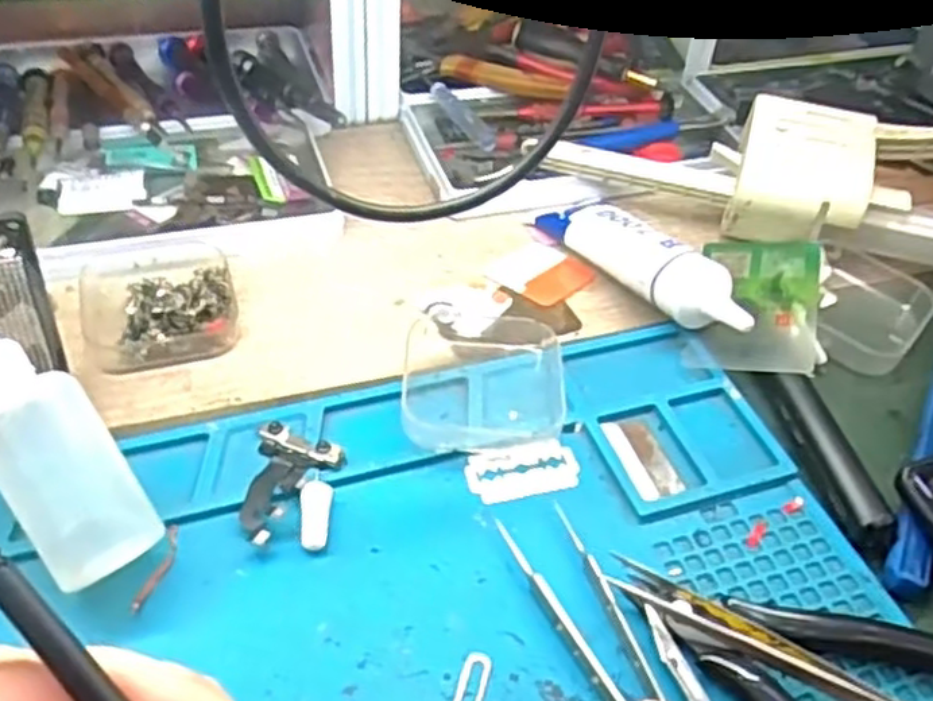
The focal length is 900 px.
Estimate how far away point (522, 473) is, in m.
0.34
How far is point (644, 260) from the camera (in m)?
0.40
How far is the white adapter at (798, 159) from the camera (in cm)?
44.3
